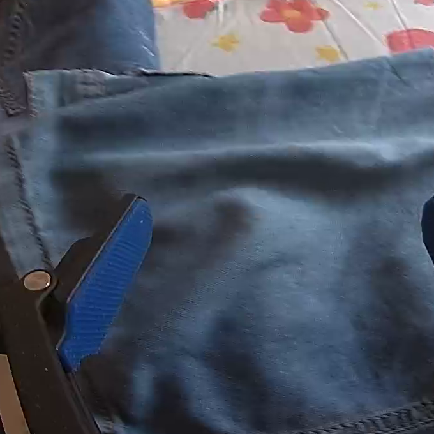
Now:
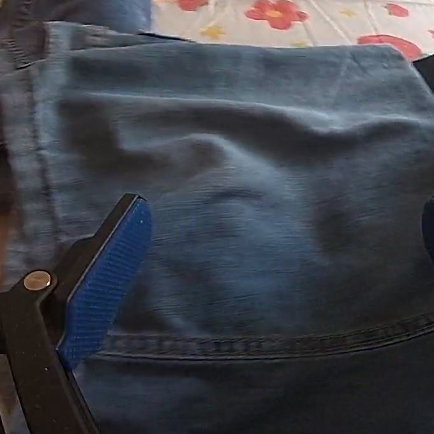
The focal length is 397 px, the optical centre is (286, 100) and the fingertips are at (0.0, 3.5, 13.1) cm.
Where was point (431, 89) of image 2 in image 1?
out of view
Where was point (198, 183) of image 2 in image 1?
[227, 254]
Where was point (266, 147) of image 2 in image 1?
[303, 195]
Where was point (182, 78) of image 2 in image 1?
[195, 123]
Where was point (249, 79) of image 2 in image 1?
[276, 113]
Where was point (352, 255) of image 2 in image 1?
[394, 315]
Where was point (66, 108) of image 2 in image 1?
[61, 178]
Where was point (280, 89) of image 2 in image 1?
[313, 121]
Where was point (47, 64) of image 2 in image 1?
[31, 130]
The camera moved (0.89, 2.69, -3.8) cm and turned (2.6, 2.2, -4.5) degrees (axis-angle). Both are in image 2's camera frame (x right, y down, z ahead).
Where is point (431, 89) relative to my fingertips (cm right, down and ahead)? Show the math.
Match in image 1: out of view, so can't triangulate
Depth by eye ≈ 28.9 cm
Right of the camera ≈ 11.1 cm
Down from the camera ≈ -0.9 cm
From the fingertips = (right, down, depth) − fingertips = (11.1, -0.9, 28.9) − (0.0, 3.5, 13.1) = (11.1, -4.4, 15.8) cm
Is that point where the fingertips would close? no
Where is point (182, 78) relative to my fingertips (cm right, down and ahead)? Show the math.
Match in image 1: (195, 123)
Lens distortion: small
With the camera's turn undone = (195, 123) rotated by (-2.6, -2.2, 4.5) degrees = (176, 134)
Shift in y = 134 − 78 = 56 px
Pixels from centre = 134 − 100 = 34 px
Depth = (focal length × move down − pixels from centre × move ahead) / shift = (397 × 2.69 − 34 × (-3.8)) / 56 = (1067.93 − (-129.2)) / 56 = 1197.13 / 56 = 21.4 cm
Right of the camera ≈ -5.8 cm
Down from the camera ≈ -1.2 cm
From the fingertips = (right, down, depth) − fingertips = (-5.8, -1.2, 21.4) − (0.0, 3.5, 13.1) = (-5.8, -4.7, 8.3) cm
Is that point where the fingertips would close? no
